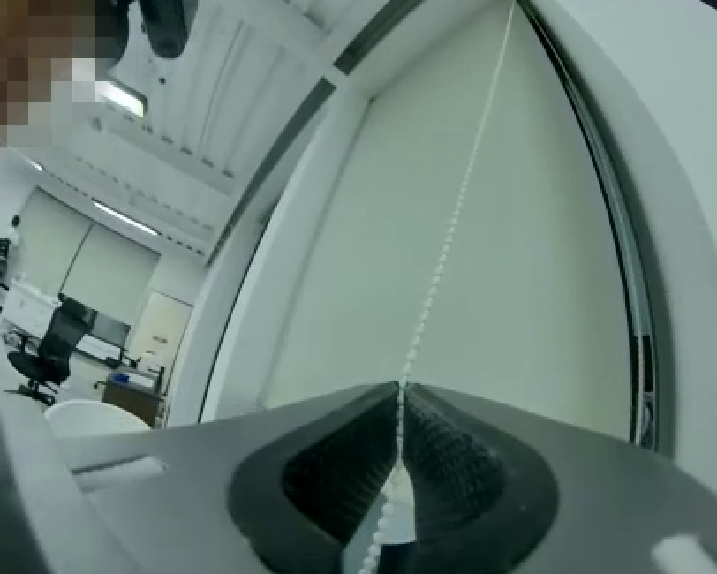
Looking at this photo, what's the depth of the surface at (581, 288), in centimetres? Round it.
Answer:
19
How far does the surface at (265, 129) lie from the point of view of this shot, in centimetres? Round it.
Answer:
171
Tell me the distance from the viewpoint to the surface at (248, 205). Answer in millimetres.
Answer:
2369
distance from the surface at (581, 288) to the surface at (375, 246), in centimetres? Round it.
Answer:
37
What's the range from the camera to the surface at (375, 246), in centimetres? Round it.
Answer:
51
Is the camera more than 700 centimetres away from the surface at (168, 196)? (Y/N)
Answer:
N
